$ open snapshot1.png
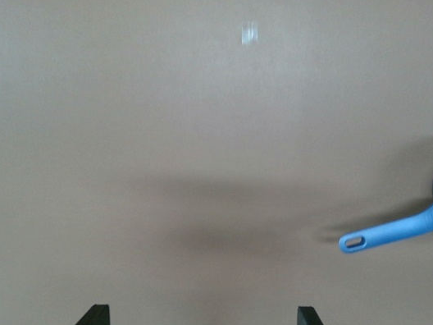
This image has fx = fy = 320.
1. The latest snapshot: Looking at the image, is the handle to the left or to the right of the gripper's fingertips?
Right
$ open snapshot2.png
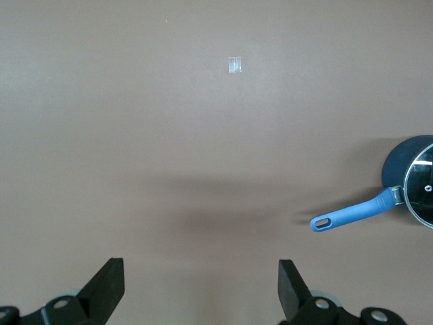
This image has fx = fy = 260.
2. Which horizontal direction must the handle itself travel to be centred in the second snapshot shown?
Left
